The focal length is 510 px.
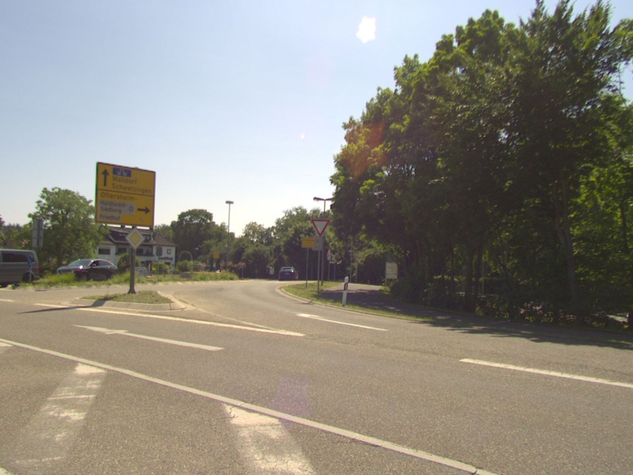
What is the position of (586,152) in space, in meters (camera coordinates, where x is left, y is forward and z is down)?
(-9.38, 19.01, -2.86)

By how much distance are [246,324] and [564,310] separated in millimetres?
12788

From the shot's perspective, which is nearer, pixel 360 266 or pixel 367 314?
pixel 367 314

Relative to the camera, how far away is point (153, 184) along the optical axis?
59.3ft

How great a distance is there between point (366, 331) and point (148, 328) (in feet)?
14.4

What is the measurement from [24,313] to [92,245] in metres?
54.9

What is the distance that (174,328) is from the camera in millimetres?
10035

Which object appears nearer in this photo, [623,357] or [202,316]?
[623,357]

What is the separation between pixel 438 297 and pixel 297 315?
12.0 meters

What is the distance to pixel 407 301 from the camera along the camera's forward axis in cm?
2661

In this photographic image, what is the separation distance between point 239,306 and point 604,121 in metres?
13.1

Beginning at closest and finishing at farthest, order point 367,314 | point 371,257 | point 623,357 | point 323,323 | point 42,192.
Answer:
point 623,357, point 323,323, point 367,314, point 42,192, point 371,257

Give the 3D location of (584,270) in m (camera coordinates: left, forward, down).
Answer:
(-9.68, 19.64, 1.18)

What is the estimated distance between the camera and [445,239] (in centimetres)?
2425

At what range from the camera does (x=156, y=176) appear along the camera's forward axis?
18183 millimetres

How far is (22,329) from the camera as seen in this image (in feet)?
32.1

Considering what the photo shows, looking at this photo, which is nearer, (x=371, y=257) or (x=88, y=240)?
(x=88, y=240)

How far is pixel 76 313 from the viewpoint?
500 inches

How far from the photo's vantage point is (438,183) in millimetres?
20266

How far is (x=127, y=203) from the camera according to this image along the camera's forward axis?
17271 mm

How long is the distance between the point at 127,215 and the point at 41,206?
47981mm

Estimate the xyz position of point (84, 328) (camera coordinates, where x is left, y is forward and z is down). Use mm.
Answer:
(4794, 10087, 1811)

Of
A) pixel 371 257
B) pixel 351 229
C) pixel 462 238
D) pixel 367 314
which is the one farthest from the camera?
pixel 371 257
